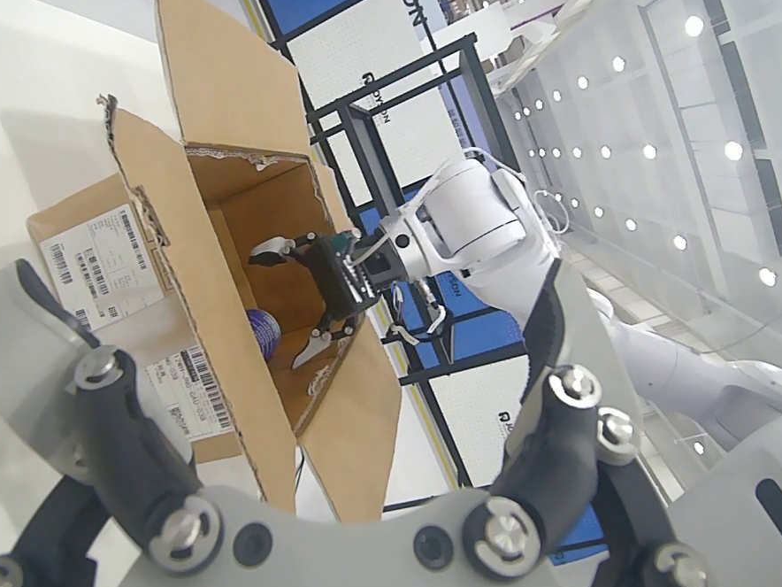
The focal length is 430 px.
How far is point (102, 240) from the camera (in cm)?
31.3
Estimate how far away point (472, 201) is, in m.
0.42
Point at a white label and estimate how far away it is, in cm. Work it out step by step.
Pixel: (100, 266)
Edges: (82, 224), (123, 316)
Size in the image = sqrt((123 - 82)^2 + (316 - 224)^2) = 101 px
Physical size: about 7.6 cm
Depth = focal length * physical size / size in the image = 430 * 7.6 / 101 = 32.4 cm
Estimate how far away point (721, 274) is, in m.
4.65
